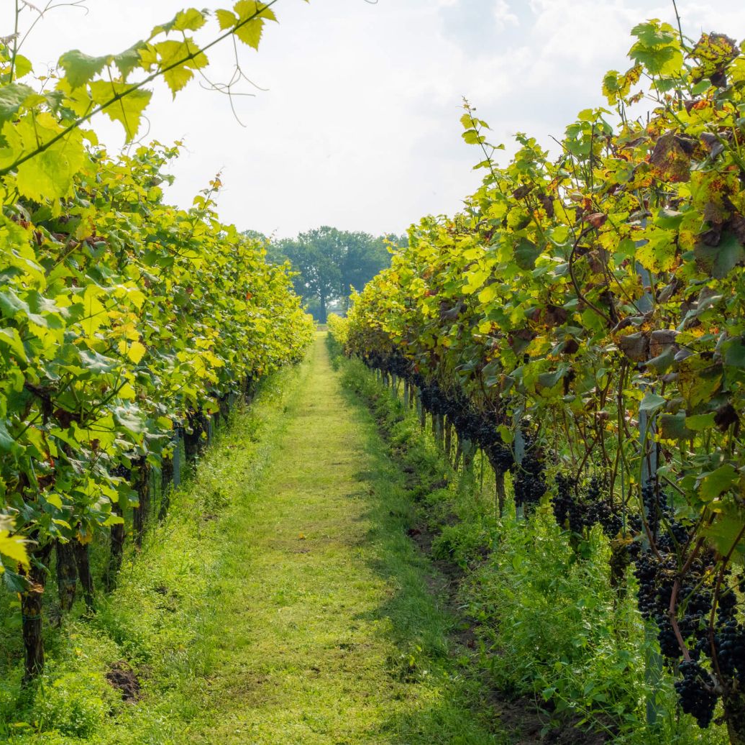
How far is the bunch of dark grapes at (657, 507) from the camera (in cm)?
388.7
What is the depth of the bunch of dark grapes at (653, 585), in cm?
360.4
